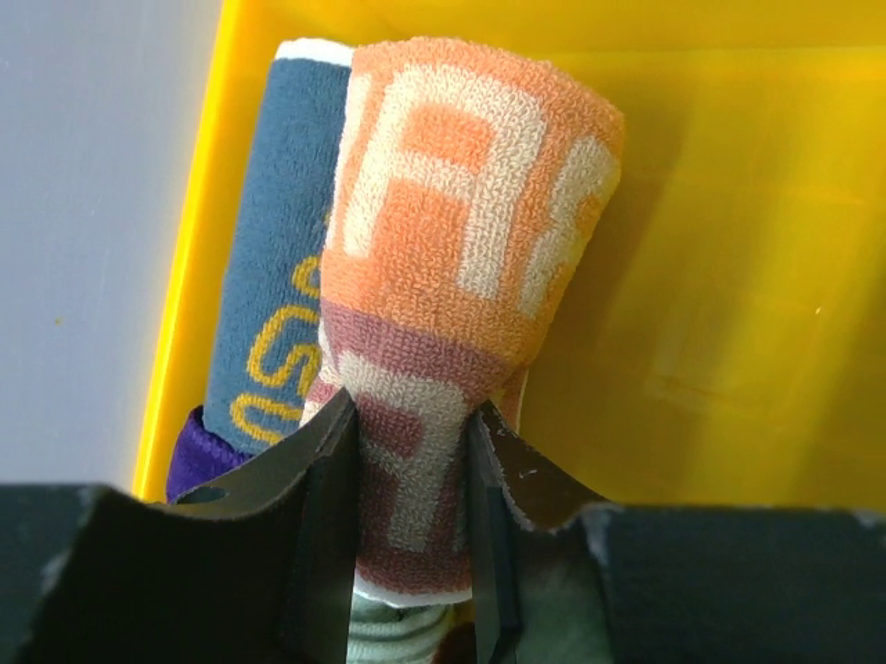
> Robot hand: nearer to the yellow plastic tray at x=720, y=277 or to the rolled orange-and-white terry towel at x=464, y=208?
rolled orange-and-white terry towel
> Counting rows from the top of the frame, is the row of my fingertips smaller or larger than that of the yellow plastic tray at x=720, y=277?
larger
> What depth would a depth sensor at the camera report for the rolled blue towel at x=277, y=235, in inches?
6.8
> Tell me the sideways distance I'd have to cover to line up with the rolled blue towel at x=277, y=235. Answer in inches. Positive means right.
-1.8
